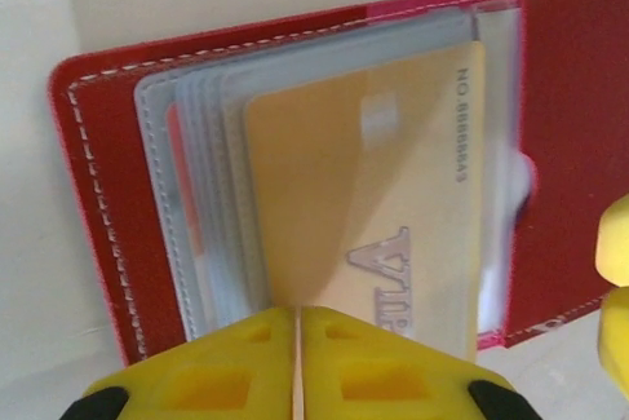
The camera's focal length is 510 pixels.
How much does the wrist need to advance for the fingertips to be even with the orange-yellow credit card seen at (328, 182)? ~1.1 cm
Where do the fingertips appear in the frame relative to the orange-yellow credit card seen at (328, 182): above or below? below
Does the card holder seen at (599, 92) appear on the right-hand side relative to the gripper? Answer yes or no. yes
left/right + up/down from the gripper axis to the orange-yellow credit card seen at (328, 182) right 0.5 cm; up 2.5 cm
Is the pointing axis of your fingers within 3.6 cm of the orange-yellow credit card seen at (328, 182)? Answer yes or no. yes
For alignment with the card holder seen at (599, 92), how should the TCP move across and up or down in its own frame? right 8.2 cm; up 2.5 cm
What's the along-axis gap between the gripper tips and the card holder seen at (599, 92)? ~6.0 cm
